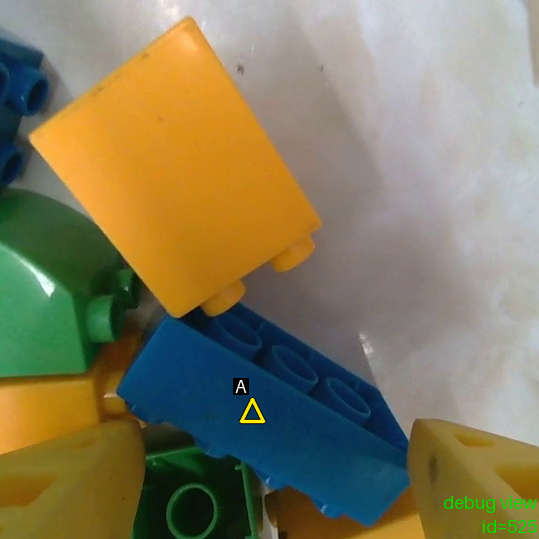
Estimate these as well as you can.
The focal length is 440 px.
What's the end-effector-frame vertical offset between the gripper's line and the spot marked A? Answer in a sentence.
In the gripper's frame, the spot marked A sits relative to its pointing line, up or down, at 9mm up.
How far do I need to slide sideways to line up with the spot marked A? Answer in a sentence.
Centering the tool tip on the spot marked A calls for a sideways translation of 5mm to the left.
